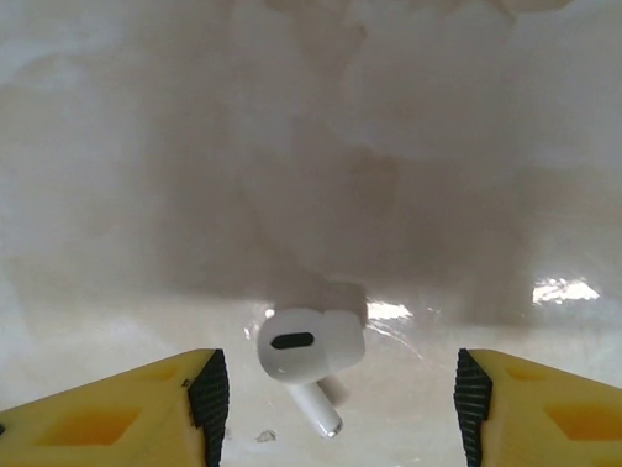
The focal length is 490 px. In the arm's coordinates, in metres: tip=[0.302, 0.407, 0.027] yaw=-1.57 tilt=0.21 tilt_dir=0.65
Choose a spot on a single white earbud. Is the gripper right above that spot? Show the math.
Single white earbud: pixel (305, 349)
Spot straight below the gripper: (346, 352)
Error right in the image: about -0.008 m
Error up in the image: about 0.002 m
Image right, in the arm's axes = (cos(yaw), sin(yaw)) = (cos(-1.57), sin(-1.57)) = (0.001, -1.000)
Image up, in the arm's axes = (-sin(yaw), cos(yaw)) = (1.000, 0.001)
Move = error right * image right + error up * image up = -0.008 * (0.001, -1.000) + 0.002 * (1.000, 0.001) = (0.002, 0.008) m
Goal = tip + move = (0.302, 0.407) + (0.002, 0.008) = (0.304, 0.415) m
Distance to move = sqrt(0.002^2 + 0.008^2) = 0.008 m
Lined up (within 0.02 m)? 0.008 < 0.02, so yes
